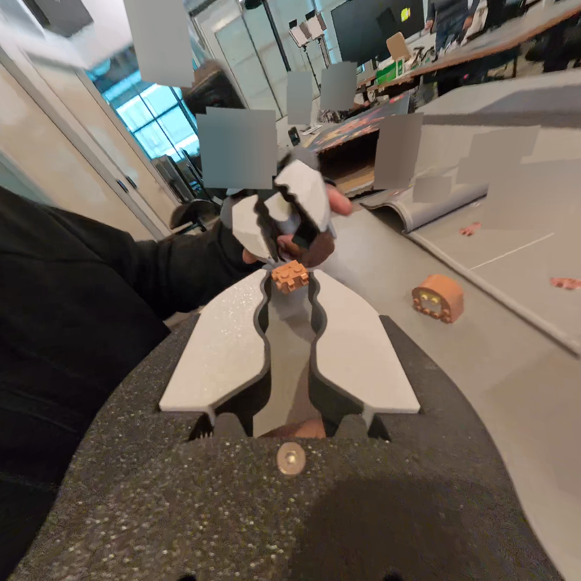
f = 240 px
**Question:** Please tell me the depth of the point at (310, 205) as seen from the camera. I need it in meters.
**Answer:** Roughly 0.15 m.

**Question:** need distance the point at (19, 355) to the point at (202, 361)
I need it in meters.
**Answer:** Roughly 0.22 m.

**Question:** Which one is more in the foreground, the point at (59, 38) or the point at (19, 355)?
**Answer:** The point at (19, 355).

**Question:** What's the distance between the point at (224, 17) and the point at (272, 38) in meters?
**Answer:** Roughly 0.94 m.

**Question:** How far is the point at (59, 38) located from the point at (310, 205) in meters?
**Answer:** Roughly 4.82 m.

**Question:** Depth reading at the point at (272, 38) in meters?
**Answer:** Roughly 4.84 m.

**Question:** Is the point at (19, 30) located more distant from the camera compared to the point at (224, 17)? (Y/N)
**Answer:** N.

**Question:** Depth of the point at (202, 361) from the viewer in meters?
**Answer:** Roughly 0.07 m.

